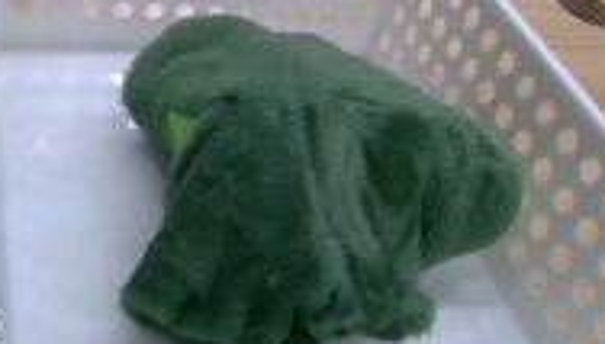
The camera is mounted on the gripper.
[request] Find the basket and give the pixel.
[reply] (37,36)
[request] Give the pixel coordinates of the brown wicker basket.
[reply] I don't see the brown wicker basket anywhere in the frame.
[request] Who is nearer to the camera, the point at (62,114) or the green cloth at pixel (310,194)?
[reply] Of the green cloth at pixel (310,194) and the point at (62,114), the one nearer the lens is the green cloth at pixel (310,194).
